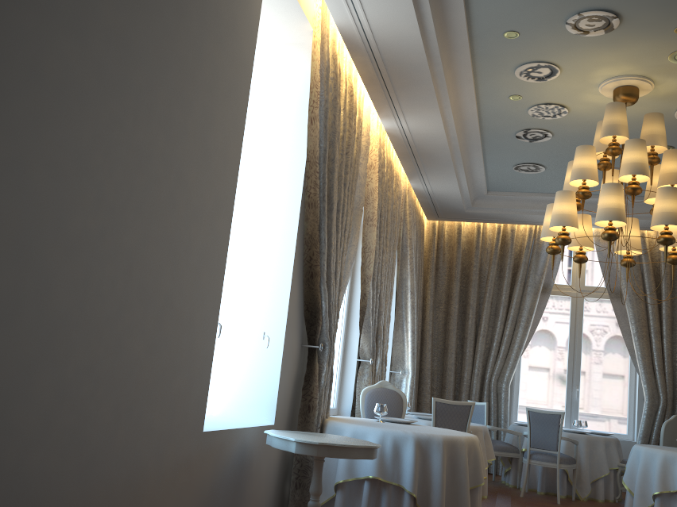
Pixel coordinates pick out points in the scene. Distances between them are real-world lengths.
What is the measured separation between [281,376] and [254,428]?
0.63m

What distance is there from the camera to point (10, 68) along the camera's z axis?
251 cm

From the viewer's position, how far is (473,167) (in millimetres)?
9793

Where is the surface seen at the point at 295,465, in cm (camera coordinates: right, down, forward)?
(-35, 175, 581)

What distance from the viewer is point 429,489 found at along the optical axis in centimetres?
564

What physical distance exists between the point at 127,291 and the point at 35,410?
78 centimetres

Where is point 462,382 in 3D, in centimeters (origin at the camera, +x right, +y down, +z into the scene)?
(200, 209, 1148)

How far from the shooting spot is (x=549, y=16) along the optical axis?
19.3 feet

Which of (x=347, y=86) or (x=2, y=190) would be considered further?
(x=347, y=86)

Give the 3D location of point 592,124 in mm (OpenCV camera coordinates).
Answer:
(2858, -1450, 8041)

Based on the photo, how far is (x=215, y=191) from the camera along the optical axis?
4.27 metres

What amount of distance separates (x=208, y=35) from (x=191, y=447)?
7.94ft

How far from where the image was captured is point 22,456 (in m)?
2.70

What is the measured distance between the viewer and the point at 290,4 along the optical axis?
5.60 meters

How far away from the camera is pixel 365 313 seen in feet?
26.8

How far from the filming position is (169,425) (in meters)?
3.87

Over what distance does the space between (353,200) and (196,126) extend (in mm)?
3348

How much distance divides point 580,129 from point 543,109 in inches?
29.7

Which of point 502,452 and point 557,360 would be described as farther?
point 557,360

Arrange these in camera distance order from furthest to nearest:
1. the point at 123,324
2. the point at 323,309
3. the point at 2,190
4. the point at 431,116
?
the point at 431,116 > the point at 323,309 > the point at 123,324 > the point at 2,190

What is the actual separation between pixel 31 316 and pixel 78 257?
361 mm

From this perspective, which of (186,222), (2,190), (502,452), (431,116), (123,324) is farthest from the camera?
(502,452)

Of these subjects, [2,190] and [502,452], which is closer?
[2,190]
